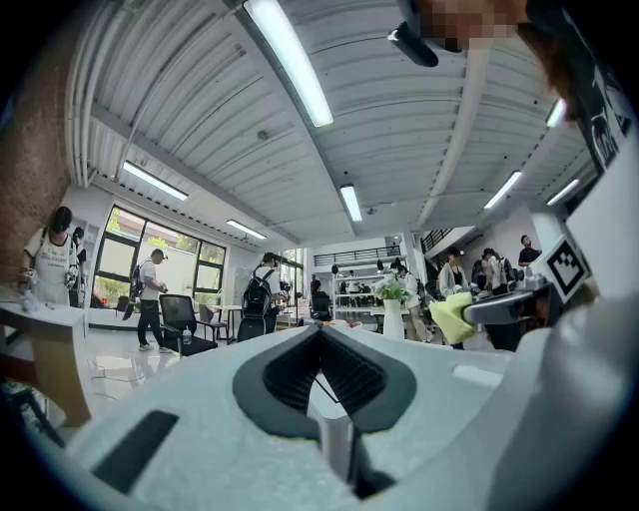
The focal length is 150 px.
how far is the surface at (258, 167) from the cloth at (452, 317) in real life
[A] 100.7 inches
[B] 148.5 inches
A
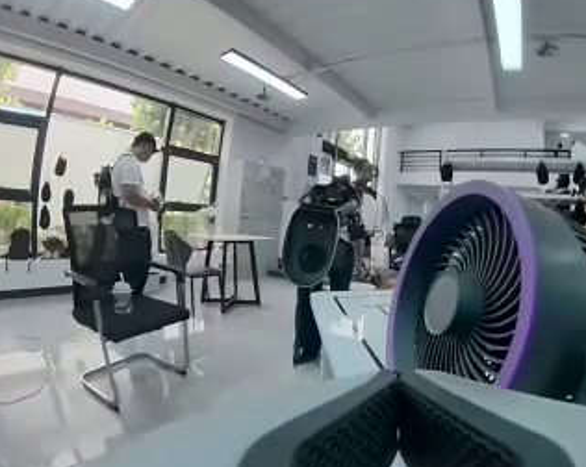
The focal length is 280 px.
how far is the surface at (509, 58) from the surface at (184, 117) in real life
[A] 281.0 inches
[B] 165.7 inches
B
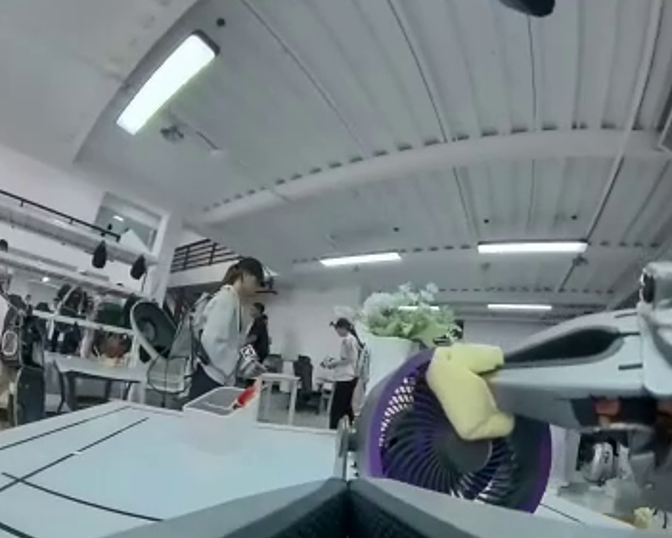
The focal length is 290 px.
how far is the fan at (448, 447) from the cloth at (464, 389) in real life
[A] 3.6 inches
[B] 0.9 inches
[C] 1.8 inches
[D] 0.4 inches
C
